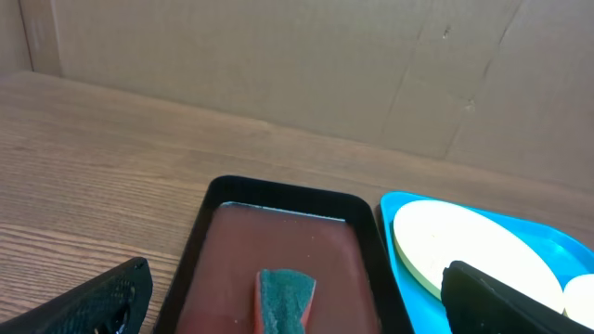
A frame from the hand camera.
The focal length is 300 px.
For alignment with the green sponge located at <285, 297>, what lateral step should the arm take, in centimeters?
1.1 cm left.
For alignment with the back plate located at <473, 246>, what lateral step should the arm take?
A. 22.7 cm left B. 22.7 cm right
B. 22.7 cm right
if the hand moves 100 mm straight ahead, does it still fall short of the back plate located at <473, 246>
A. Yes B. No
A. Yes
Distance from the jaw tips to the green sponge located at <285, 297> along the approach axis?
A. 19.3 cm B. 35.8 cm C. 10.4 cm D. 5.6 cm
C. 10.4 cm
